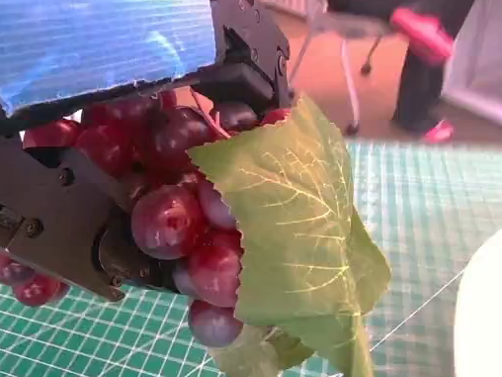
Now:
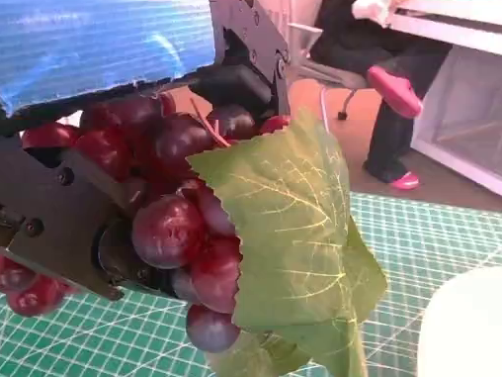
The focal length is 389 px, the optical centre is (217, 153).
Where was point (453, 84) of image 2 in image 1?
[487, 22]
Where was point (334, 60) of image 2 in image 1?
[354, 8]
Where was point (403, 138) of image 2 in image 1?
[433, 85]
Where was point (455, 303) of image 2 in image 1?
[498, 266]
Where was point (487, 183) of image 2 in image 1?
out of view
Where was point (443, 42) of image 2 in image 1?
out of view
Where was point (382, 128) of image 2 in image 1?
[410, 77]
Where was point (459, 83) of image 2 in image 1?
[494, 21]
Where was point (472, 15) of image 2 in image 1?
out of view
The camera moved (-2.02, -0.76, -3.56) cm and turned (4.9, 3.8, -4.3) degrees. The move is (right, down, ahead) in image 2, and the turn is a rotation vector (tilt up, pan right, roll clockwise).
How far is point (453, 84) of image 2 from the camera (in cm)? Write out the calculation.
Same point in image 1: (487, 22)
Lens distortion: small
Corrected for the turn = (487, 22) rotated by (-4.9, -3.8, 4.3) degrees = (452, 81)
Parallax in y = 81 − 84 = -3 px, too small to triangulate
Depth by eye ≈ 178.1 cm
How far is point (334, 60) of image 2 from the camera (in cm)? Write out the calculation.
Same point in image 1: (354, 8)
Lens distortion: small
Corrected for the turn = (354, 8) rotated by (-4.9, -3.8, 4.3) degrees = (331, 57)
Parallax in x = 331 − 334 = -3 px, too small to triangulate
Depth by eye ≈ 166.1 cm
